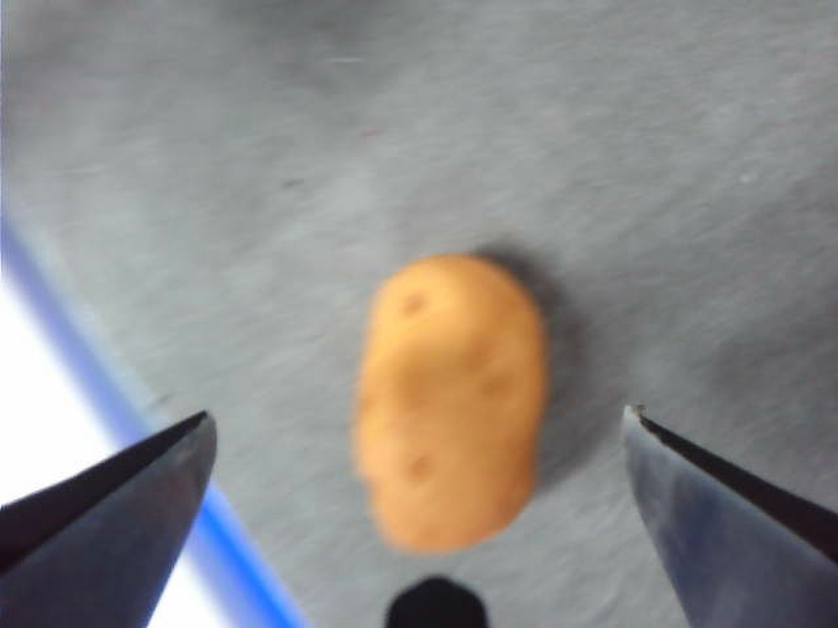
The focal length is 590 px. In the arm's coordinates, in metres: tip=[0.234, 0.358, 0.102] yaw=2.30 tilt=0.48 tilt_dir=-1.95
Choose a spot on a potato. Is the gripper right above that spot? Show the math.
Potato: at (452, 386)
Where the gripper would land: (456, 409)
Gap right in the picture ≈ -0.002 m
Gap up in the picture ≈ 0.007 m
Picture right, in the arm's axes = (cos(yaw), sin(yaw)) = (cos(2.30), sin(2.30)) = (-0.666, 0.746)
Picture up, in the arm's axes = (-sin(yaw), cos(yaw)) = (-0.746, -0.666)
Move = gap right * picture right + gap up * picture up = -0.002 * (-0.666, 0.746) + 0.007 * (-0.746, -0.666) = (-0.004, -0.006) m
New position = tip + move = (0.234, 0.358) + (-0.004, -0.006) = (0.230, 0.352) m
Length of the move = sqrt((-0.004)^2 + (-0.006)^2) = 0.007 m
Lined up (within 0.02 m)? 0.007 < 0.02, so yes
